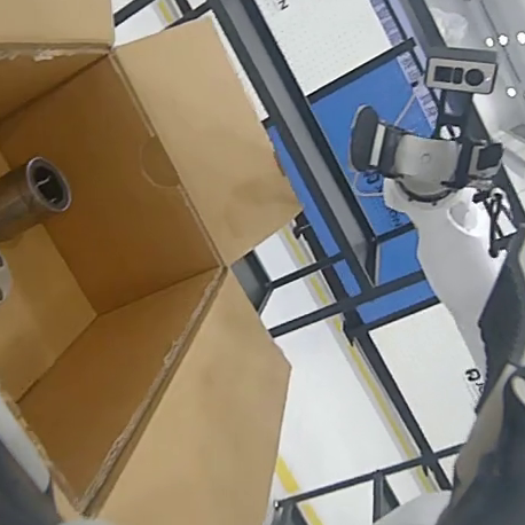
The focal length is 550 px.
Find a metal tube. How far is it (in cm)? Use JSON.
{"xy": [33, 190], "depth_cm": 46.5}
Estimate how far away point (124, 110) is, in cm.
50.7
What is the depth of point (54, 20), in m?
0.392
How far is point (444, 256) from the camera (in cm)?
60.4
